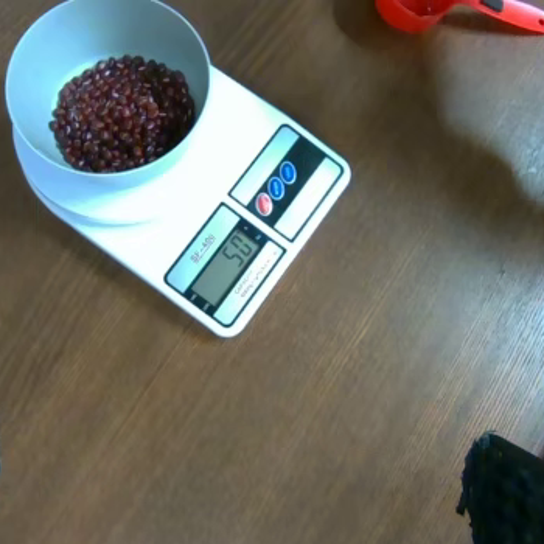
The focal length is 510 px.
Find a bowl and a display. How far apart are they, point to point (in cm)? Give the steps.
Bowl: at (87, 31), depth ≈ 32.3 cm
Display: at (240, 249), depth ≈ 34.4 cm
Gap across the image ≈ 17.0 cm
Depth gap = 34.4 - 32.3 = 2.1 cm
Total distance = √(gap across the image² + depth gap²) = √(17.0² + 2.1²) = 17.1 cm
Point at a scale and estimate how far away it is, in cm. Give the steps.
Location: (209, 232)
Opposite edges: (111, 255), (238, 84)
Span in the image = √((238 - 111)² + (255 - 84)²) = 213 px
True span ≈ 15.3 cm
Depth = focal length × true span / span in the image = 510 × 15.3 / 213 = 36.6 cm
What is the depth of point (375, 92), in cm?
39.0
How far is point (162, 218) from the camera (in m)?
0.341
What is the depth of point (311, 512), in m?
0.328
